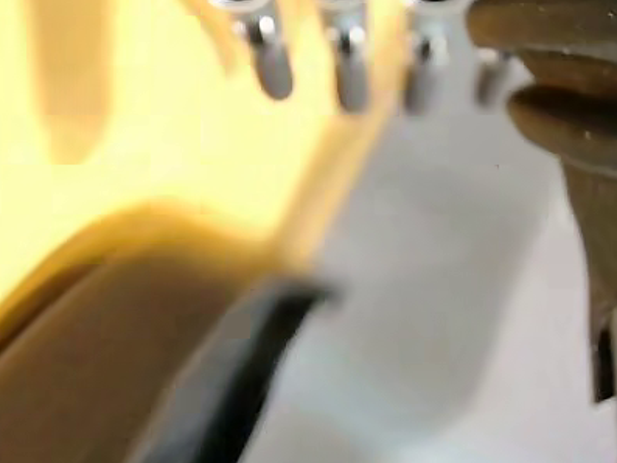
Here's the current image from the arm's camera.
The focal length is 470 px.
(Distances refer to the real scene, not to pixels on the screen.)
Q: How far is the spot at (24,398) located from the spot at (58,10)? Tell me briefly.
A: roughly 100 mm
Q: How far is the spot at (204,34) located from the spot at (47,140)? Tell me briefly.
A: roughly 65 mm
Q: How far is the spot at (84,47) located from the spot at (16,194)? Tell me briefly.
A: roughly 46 mm
Q: How far is the spot at (111,101) from where the picture was taken? Tell me briefly.
A: Looks like 156 mm.
Q: What's the distance to the spot at (24,398) from the camera position? Tell me briefly.
A: Estimated at 128 mm.
Q: Let me know the depth of the spot at (84,47). Tell me briefly.
A: I'd estimate 140 mm.
Q: Are the camera and the spot at (16,194) less than 70 mm apart?
A: no
